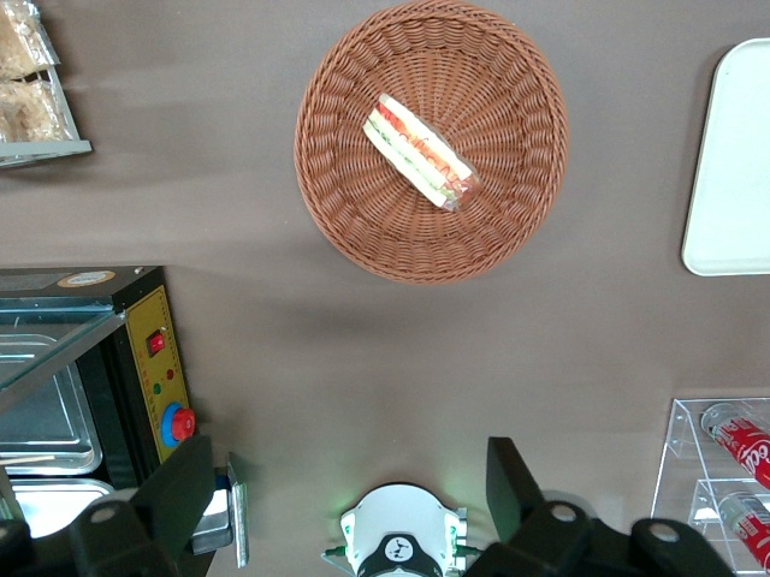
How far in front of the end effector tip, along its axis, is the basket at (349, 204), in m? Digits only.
0.42
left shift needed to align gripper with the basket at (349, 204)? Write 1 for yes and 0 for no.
1
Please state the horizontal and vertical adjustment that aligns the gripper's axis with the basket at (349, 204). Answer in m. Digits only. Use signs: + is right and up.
[-0.03, 0.09]
